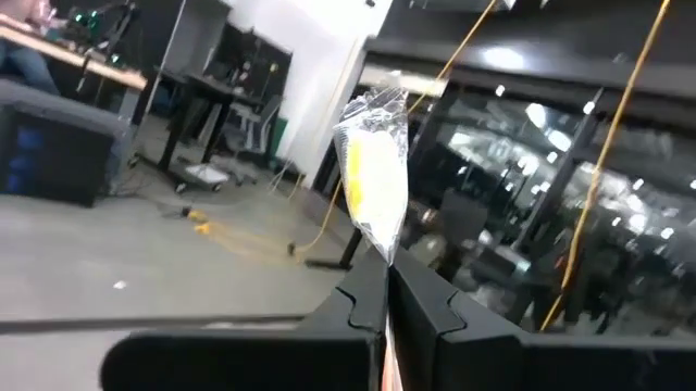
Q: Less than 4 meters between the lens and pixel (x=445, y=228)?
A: Yes
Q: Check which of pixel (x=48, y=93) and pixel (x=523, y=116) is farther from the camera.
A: Pixel (x=523, y=116), by depth.
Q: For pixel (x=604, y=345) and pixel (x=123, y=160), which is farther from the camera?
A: I think pixel (x=123, y=160).
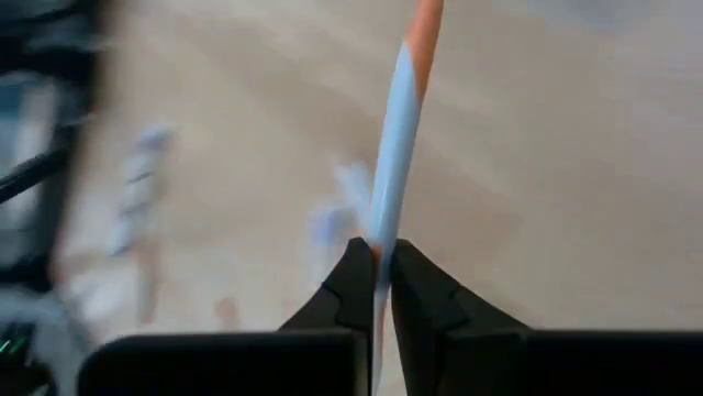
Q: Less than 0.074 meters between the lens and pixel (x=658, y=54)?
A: No
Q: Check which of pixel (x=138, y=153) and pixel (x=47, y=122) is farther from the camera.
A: Pixel (x=47, y=122), by depth.
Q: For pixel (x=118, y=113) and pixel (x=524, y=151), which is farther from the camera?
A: I think pixel (x=118, y=113).
